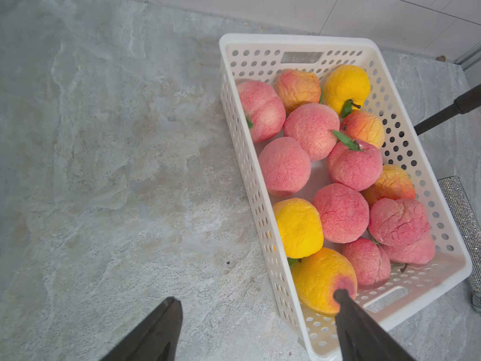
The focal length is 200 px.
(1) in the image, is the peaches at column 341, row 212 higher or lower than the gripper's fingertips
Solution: higher
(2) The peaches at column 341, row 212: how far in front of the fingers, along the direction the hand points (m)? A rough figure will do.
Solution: about 0.14 m
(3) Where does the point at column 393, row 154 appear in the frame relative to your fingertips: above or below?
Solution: above
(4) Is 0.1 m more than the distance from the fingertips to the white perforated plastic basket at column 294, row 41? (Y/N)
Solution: N
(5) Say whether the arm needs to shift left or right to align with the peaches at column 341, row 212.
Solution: right
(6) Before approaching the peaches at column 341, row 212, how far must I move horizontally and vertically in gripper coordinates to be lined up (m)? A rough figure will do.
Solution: 0.09 m right and 0.04 m down
